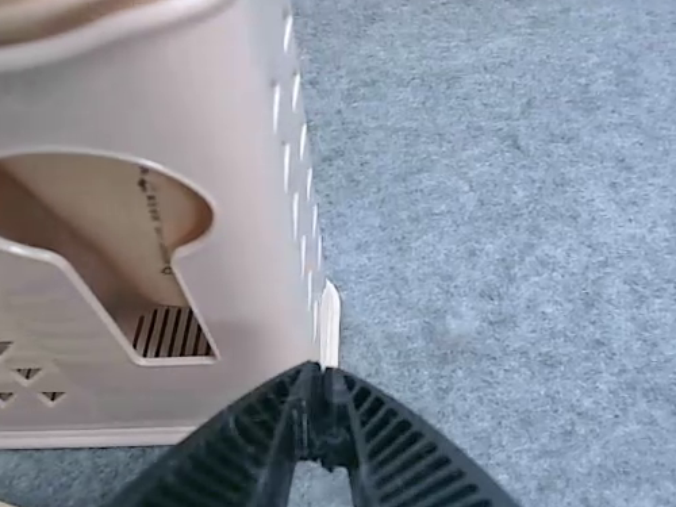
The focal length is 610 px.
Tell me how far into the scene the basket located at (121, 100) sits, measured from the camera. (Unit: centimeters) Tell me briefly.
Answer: Looks like 9.6 cm.
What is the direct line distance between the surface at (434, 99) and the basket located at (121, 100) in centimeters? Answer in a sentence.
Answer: I'd say 24.4 cm.
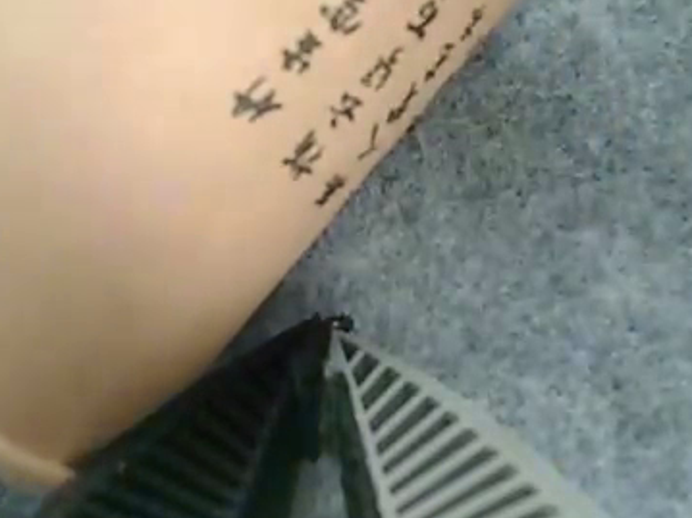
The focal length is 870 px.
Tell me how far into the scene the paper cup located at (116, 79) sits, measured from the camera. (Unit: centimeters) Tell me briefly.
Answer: Looks like 8.0 cm.
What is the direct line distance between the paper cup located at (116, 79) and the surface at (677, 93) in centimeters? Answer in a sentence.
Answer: I'd say 8.8 cm.
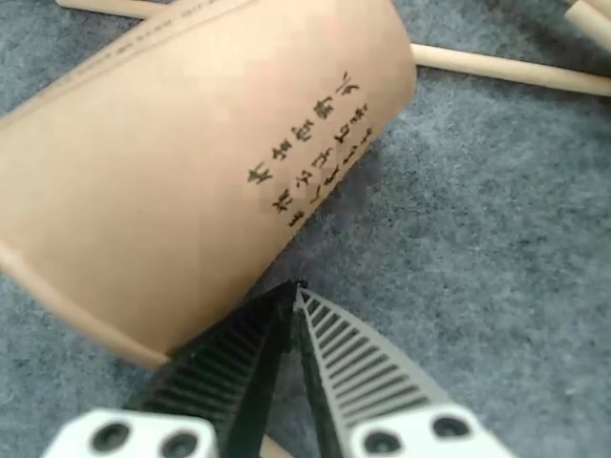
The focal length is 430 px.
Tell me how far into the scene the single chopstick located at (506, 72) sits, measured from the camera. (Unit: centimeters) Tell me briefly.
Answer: Looks like 13.0 cm.
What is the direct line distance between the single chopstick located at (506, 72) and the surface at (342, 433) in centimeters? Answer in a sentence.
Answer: I'd say 11.4 cm.
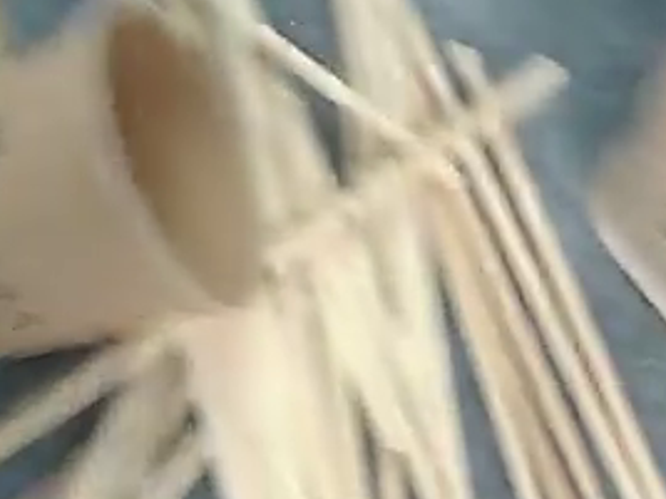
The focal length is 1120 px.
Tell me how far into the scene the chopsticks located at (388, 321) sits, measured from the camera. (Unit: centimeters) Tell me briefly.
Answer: Looks like 30.1 cm.
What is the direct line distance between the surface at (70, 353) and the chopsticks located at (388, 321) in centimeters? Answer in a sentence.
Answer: I'd say 8.4 cm.
